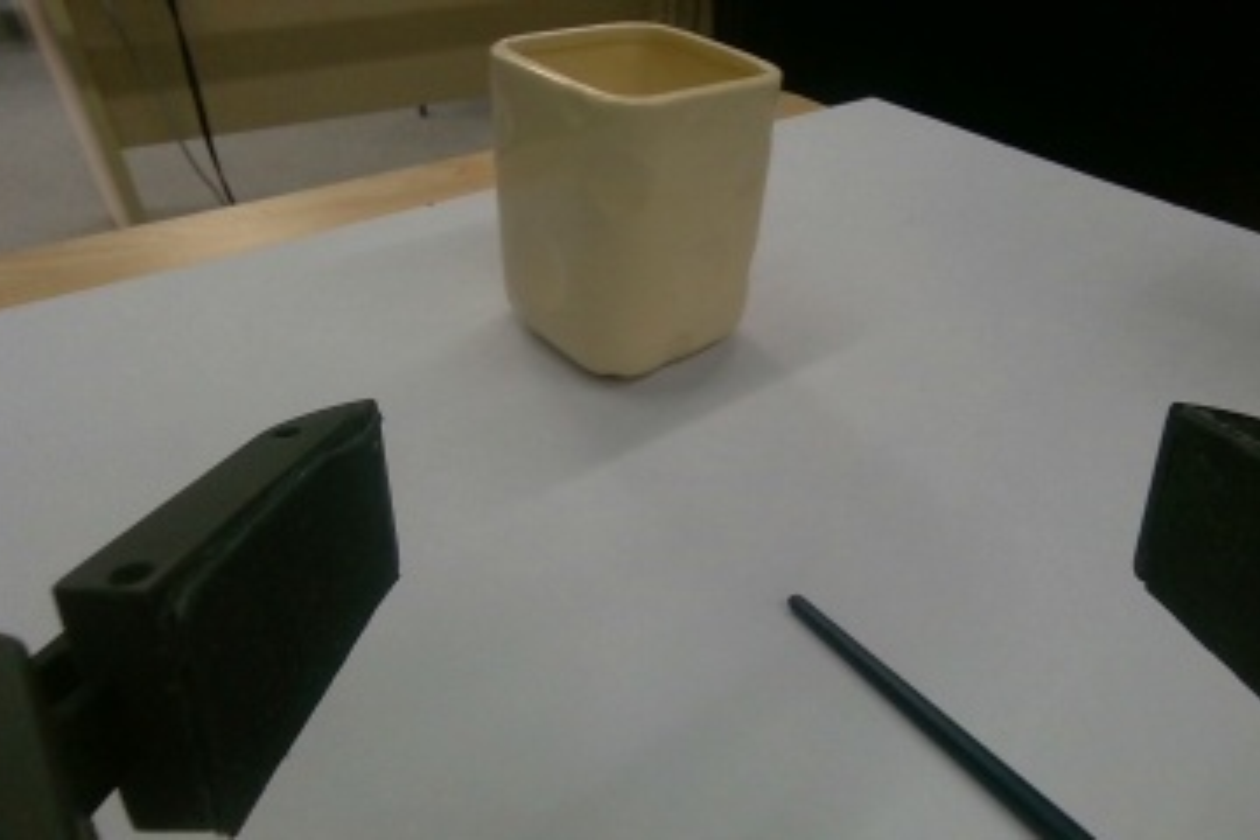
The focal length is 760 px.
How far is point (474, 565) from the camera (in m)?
0.23
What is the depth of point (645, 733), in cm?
19.4
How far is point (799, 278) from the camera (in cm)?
38.4
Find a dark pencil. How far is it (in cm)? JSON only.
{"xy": [999, 775], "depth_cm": 18.8}
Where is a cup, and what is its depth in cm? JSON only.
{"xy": [631, 103], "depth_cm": 22.9}
